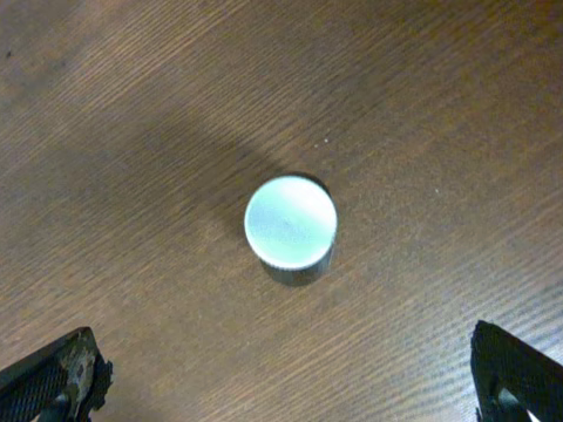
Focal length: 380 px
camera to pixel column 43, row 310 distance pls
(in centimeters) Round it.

24 centimeters

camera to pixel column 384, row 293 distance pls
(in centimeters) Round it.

22 centimeters

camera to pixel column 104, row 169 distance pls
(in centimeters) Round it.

24 centimeters

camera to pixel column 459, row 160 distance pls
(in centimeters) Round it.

23 centimeters

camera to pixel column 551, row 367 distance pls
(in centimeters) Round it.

7 centimeters

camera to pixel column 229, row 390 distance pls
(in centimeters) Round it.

22 centimeters

